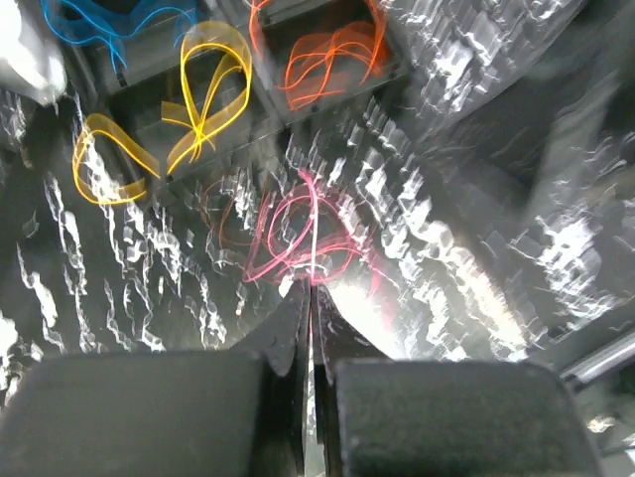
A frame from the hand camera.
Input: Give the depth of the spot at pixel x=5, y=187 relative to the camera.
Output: Roughly 17.4in
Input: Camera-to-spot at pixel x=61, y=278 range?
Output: Roughly 16.8in
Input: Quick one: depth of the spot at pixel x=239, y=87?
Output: Roughly 16.8in
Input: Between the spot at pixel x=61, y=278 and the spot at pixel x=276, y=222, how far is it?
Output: Roughly 9.8in
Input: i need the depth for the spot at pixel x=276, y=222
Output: Roughly 17.7in
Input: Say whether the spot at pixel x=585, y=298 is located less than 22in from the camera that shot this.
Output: Yes
